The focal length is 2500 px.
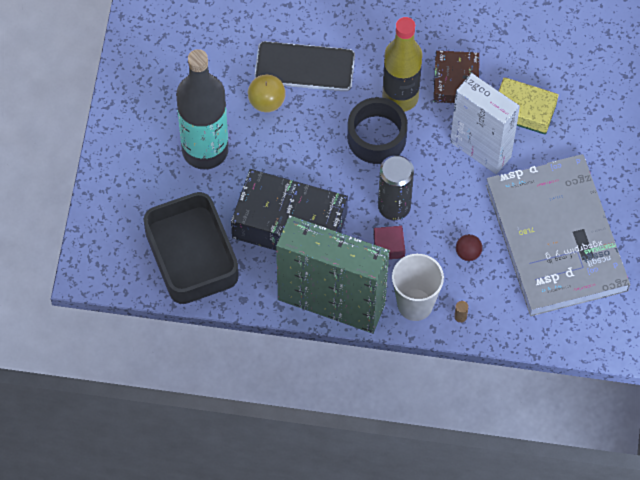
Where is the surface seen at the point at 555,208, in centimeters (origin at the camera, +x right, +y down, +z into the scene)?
(37.3, -5.0, 396.1)

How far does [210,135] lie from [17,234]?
1.190m

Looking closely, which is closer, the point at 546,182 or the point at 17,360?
the point at 546,182

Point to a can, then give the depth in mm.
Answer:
[395, 187], 3867 mm

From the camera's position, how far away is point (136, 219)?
397.9cm

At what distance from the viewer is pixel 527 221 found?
3.951 meters

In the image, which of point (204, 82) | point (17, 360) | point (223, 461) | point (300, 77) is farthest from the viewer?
point (17, 360)

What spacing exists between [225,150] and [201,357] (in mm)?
977

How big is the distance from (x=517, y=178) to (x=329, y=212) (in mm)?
313

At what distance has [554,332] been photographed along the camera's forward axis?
3.901 meters

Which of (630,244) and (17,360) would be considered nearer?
(630,244)

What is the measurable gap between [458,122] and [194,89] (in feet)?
1.437

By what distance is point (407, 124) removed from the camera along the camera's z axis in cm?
399.9

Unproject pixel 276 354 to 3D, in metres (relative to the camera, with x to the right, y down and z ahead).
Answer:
(-0.085, 0.225, 4.904)

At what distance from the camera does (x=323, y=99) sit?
4071 mm

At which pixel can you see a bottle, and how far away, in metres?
(403, 66), 3.930 metres

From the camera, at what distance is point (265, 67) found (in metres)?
4.086

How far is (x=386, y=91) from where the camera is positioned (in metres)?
4.024

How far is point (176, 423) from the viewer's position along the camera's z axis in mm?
3341
